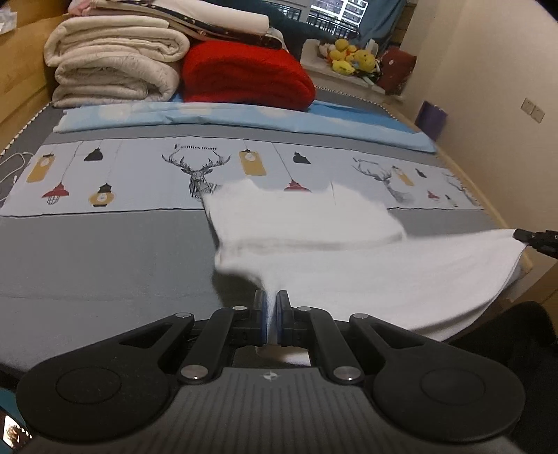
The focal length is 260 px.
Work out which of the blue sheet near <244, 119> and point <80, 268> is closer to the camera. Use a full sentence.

Of the blue sheet near <244, 119> and point <80, 268>, the shallower in depth is point <80, 268>.

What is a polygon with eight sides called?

A polygon with eight sides is called an octagon.

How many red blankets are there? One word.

One

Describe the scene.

A white garment lies partly folded on a grey bed cover, with a gripper holding one end out to the right. A panel printed with deer and hanging lamps runs across the bed. Folded blankets sit at the far end, with some plush toys near the window behind them.

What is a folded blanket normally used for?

Keeping warm in bed

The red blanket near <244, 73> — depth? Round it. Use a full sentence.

The red blanket near <244, 73> has a depth from the camera of 86 centimeters.

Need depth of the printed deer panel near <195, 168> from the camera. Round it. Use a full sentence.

Seen from the camera, the printed deer panel near <195, 168> lies at a depth of 63 centimeters.

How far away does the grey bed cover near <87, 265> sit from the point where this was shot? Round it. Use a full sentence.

The grey bed cover near <87, 265> lies at roughly 38 centimeters from the camera.

